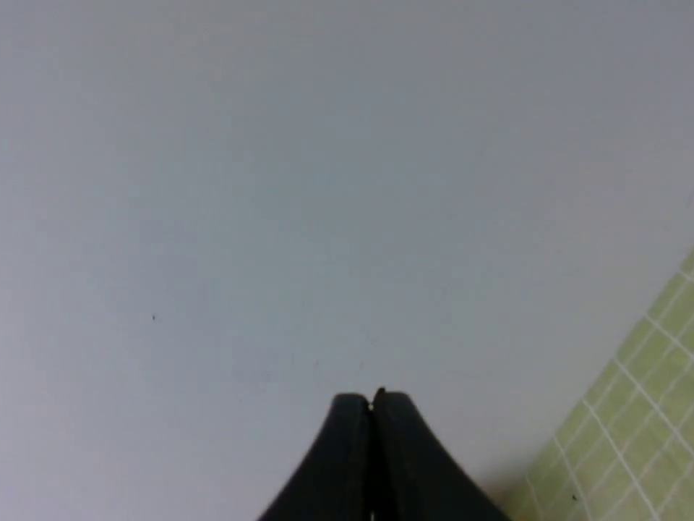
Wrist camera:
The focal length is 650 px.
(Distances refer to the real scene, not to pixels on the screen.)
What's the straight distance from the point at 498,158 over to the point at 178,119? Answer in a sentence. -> Between the point at 498,158 and the point at 178,119, the distance is 28.5 centimeters.
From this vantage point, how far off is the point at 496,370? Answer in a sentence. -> The range from the camera to the point at 496,370 is 62.9 centimeters.
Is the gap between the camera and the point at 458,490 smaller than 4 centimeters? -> no
